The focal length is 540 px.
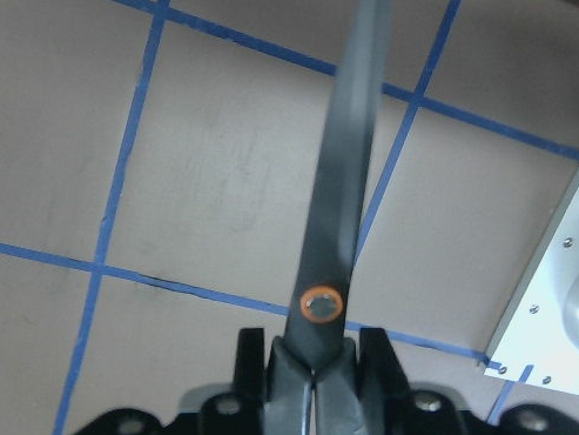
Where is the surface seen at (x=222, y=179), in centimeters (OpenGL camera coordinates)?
(-6.1, 3.5, -49.0)

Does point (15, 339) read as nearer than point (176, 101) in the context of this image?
No

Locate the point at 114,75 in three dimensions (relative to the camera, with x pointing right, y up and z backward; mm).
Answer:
(-146, 118, -445)

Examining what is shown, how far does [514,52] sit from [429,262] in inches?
8.38

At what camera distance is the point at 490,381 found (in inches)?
24.41

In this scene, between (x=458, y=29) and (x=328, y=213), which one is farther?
(x=458, y=29)

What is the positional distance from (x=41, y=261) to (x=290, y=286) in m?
0.233

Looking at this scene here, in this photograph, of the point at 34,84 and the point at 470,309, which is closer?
the point at 34,84

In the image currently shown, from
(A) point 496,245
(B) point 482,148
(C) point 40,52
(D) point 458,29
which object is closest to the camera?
(C) point 40,52

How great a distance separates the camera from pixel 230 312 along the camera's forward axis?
0.534m

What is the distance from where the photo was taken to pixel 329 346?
0.468ft

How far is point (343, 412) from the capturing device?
14.3 cm

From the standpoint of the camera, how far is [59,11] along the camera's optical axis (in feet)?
1.385

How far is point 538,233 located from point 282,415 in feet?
1.613

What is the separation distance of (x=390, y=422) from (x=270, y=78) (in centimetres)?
38.5

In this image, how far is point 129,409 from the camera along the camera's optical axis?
0.366 ft

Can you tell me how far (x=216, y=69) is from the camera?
0.457m

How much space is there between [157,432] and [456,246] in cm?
48.4

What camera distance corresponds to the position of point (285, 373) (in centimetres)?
14.1

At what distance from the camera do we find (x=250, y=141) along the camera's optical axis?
1.582 ft

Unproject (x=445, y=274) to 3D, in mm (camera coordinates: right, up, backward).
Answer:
(159, -58, -561)

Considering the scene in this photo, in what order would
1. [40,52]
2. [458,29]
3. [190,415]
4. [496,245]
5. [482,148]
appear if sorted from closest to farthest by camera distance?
[190,415]
[40,52]
[458,29]
[482,148]
[496,245]

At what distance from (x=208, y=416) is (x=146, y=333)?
0.441 meters
